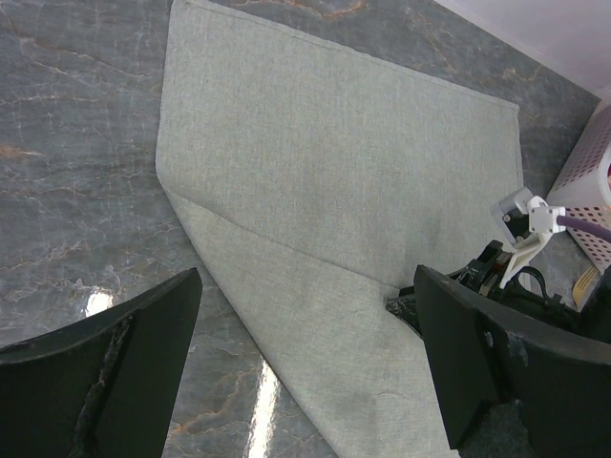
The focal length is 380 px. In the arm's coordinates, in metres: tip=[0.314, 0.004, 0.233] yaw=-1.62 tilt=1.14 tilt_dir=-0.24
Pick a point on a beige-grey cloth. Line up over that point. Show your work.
Beige-grey cloth: at (326, 169)
Going straight down, the gripper lands at: (217, 298)
Offset right in the image ≈ 0.111 m
Offset up in the image ≈ 0.144 m
Image right, in the arm's axes = (cos(yaw), sin(yaw)) = (cos(-1.62), sin(-1.62)) = (-0.049, -0.999)
Image up, in the arm's axes = (-sin(yaw), cos(yaw)) = (0.999, -0.049)
Move = offset right × image right + offset up × image up = 0.111 × (-0.049, -0.999) + 0.144 × (0.999, -0.049) = (0.138, -0.118) m
Goal = tip + move = (0.314, 0.004) + (0.138, -0.118) = (0.452, -0.114) m
Length of the move = √(0.138² + (-0.118)²) = 0.182 m
Lined up already (within 0.02 m)? 0.182 ≥ 0.02, so no
